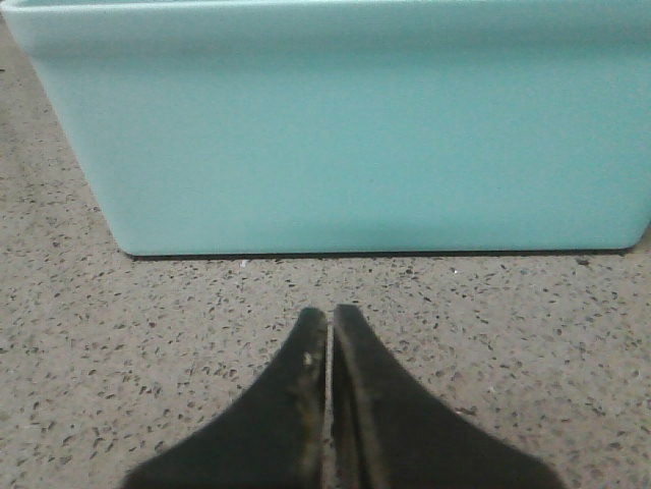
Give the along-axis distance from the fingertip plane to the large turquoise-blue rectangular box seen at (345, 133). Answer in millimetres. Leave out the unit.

80

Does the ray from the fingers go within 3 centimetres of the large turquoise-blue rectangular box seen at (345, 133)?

nope

